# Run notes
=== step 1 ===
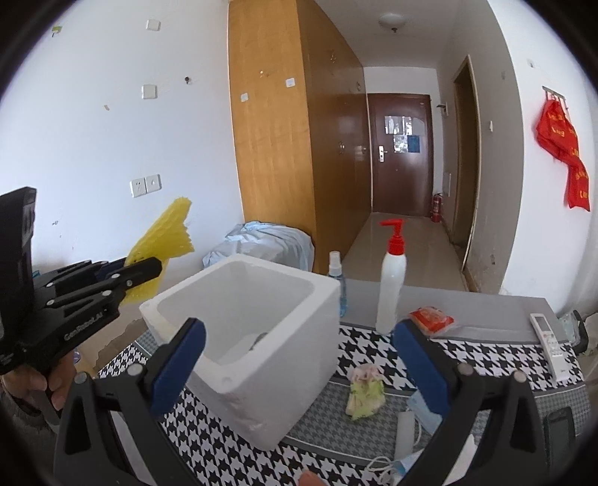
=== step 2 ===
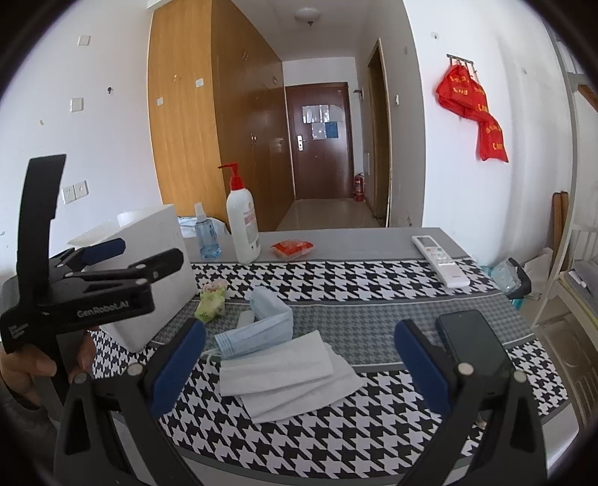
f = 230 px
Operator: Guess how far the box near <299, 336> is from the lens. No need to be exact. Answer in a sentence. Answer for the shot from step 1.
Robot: I'd say 193 mm.
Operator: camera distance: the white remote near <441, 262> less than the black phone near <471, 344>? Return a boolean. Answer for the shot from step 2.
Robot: false
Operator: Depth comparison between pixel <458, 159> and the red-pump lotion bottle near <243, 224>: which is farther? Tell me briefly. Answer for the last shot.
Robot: Pixel <458, 159>, I'd say.
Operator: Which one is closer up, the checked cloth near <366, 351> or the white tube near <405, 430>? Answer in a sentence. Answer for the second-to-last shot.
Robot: It looks like the white tube is nearer.
